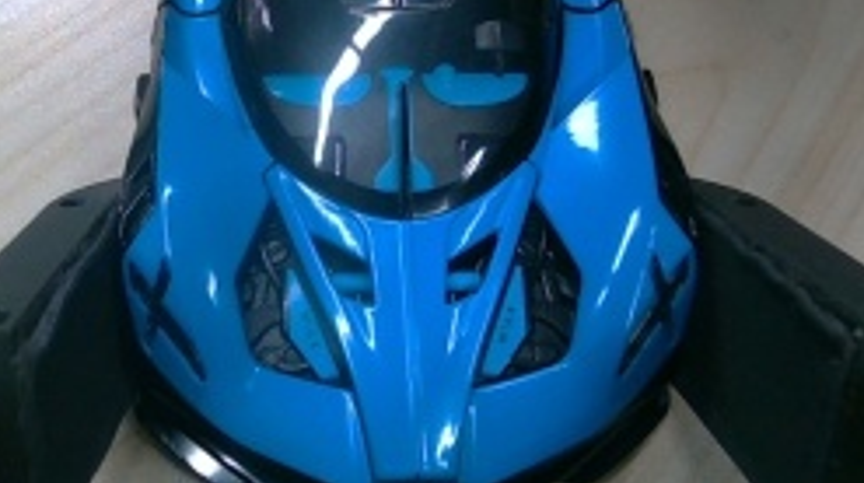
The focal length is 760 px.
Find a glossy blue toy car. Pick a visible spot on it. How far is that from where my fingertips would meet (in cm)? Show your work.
Where the fingertips would meet: at (390, 229), depth: about 11.4 cm
Glossy blue toy car: at (404, 204), depth: about 7.7 cm
Forward = object depth - fingertip depth = 7.7 - 11.4 = -3.7 cm
Right of the fingertips: about -0.2 cm
Down from the fingertips: about -0.5 cm
Total distance = sqrt(forward^2 + right^2 + down^2) = sqrt((-3.7)^2 + (-0.2)^2 + (-0.5)^2) = 3.7 cm
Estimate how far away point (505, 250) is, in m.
0.076
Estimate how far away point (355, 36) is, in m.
0.082
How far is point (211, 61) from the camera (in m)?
0.084
